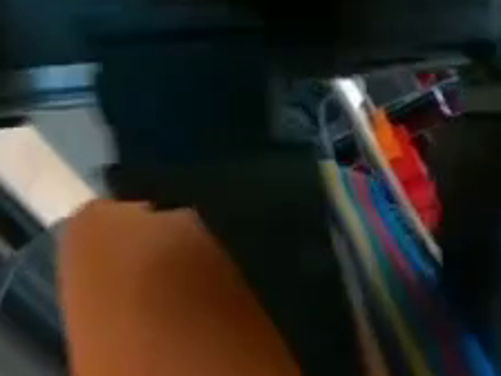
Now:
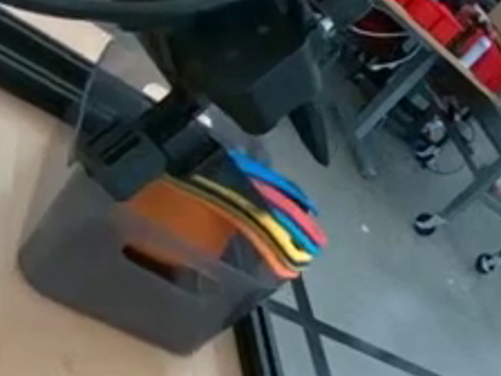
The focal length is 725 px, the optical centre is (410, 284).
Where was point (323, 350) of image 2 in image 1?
out of view
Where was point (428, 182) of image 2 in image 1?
hidden
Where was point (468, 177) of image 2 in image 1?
hidden
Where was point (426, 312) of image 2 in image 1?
out of view
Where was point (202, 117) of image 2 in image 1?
out of view
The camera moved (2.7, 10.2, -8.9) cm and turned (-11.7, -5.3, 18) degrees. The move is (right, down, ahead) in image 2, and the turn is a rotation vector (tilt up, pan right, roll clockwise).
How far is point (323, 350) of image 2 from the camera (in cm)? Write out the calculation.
Match in image 1: out of view, so can't triangulate
Depth by eye: about 232.3 cm
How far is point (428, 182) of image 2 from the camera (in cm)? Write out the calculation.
Match in image 1: hidden, so can't triangulate
Depth by eye: about 449.8 cm
